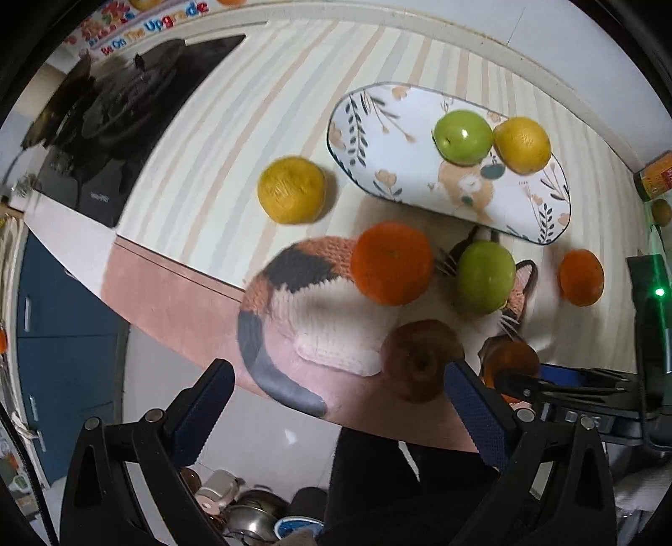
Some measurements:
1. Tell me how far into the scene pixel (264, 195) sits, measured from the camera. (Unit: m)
0.185 m, roughly.
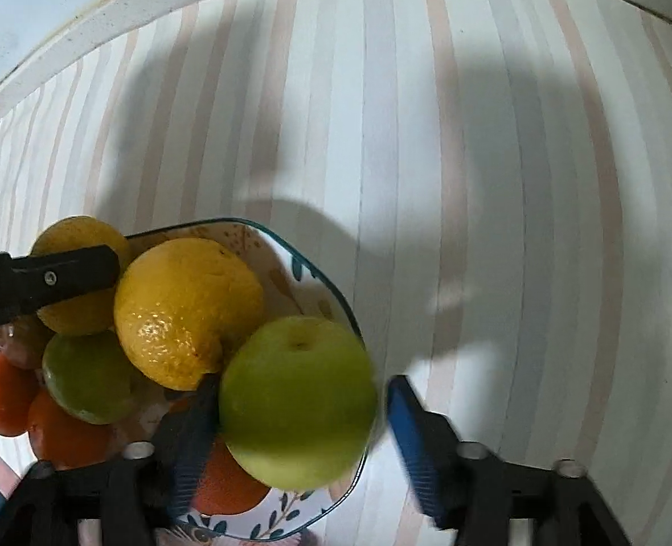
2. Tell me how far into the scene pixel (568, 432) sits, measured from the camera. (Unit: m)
0.131 m, roughly.
